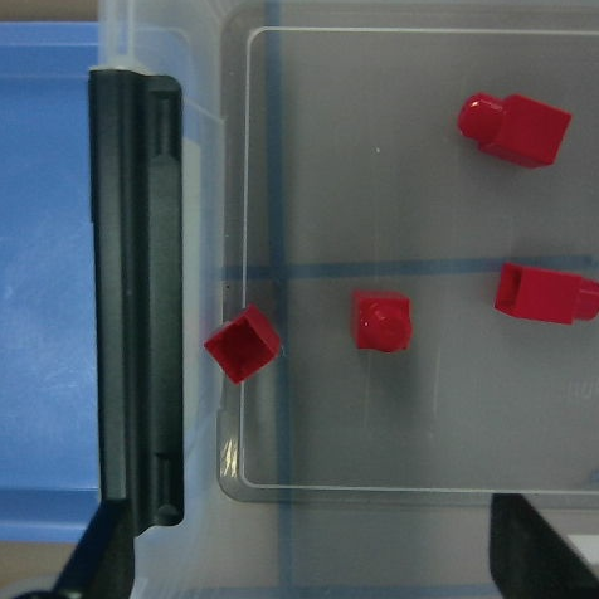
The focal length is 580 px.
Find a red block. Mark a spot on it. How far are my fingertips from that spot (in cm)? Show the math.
Where the fingertips would meet: at (307, 508), depth: about 16.0 cm
Red block: at (520, 130), depth: about 33.7 cm
Ahead = object depth - fingertip depth = 33.7 - 16.0 = 17.7 cm
Right of the fingertips: about 13.7 cm
Down from the fingertips: about -15.5 cm
Total distance = sqrt(ahead^2 + right^2 + down^2) = sqrt(17.7^2 + 13.7^2 + (-15.5)^2) = 27.2 cm
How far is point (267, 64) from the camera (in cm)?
36.9
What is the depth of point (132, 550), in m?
0.146
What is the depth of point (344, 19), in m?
0.364
